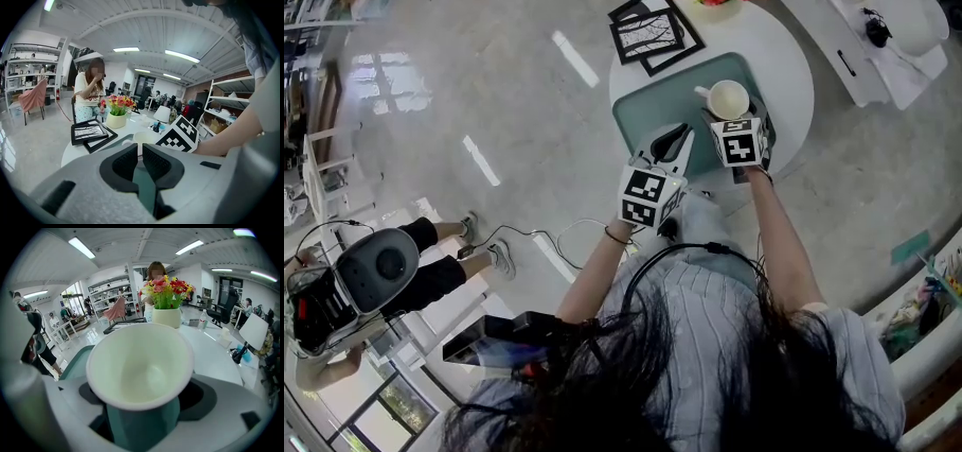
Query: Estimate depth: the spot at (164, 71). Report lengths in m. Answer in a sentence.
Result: The depth is 4.08 m.
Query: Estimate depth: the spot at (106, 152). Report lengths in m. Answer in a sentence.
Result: The depth is 0.07 m.
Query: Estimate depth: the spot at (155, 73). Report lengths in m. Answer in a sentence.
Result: The depth is 4.48 m.
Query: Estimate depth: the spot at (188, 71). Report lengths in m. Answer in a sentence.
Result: The depth is 3.03 m.
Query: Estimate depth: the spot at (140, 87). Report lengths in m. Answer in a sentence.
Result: The depth is 5.21 m.
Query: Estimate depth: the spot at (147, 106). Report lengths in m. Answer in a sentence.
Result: The depth is 3.72 m.
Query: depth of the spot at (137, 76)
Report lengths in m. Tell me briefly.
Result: Maybe 5.33 m.
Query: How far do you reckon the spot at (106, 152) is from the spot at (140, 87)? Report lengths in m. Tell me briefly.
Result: Close to 5.51 m.
